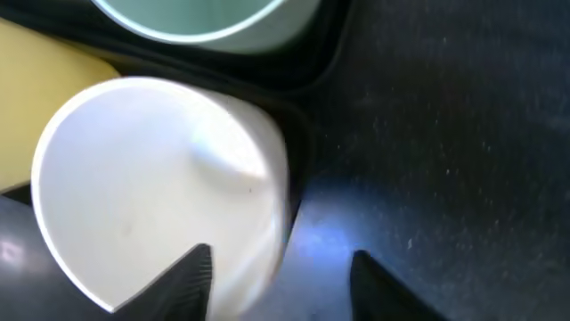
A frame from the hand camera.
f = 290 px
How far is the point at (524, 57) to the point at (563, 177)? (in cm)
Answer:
6.2 cm
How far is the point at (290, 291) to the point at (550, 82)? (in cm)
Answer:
16.9 cm
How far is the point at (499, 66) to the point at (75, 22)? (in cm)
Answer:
22.2 cm
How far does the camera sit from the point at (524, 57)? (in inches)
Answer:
5.3 in
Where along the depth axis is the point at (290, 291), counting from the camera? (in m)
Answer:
0.172 m
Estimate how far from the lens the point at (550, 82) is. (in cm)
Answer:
13.4 cm
